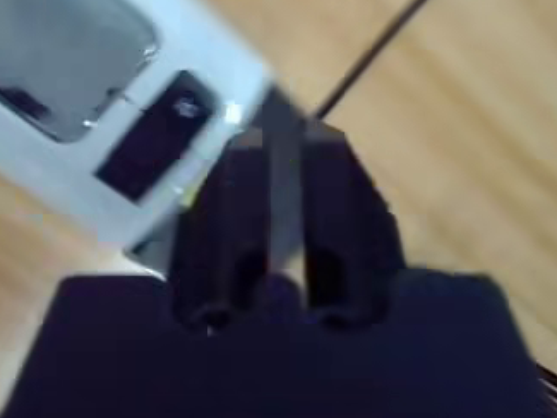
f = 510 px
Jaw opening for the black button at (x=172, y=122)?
18 mm
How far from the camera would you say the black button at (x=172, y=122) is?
173 mm
